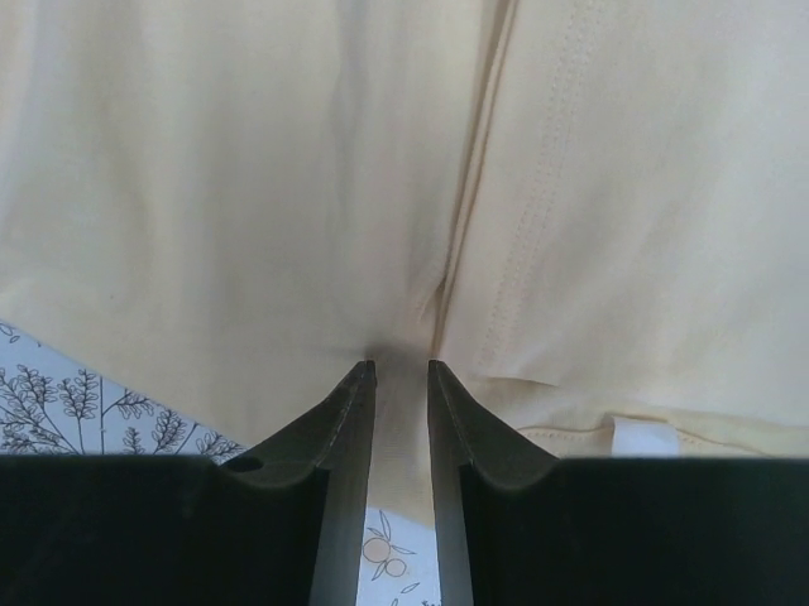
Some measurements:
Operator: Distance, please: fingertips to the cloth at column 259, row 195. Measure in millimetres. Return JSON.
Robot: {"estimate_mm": 68}
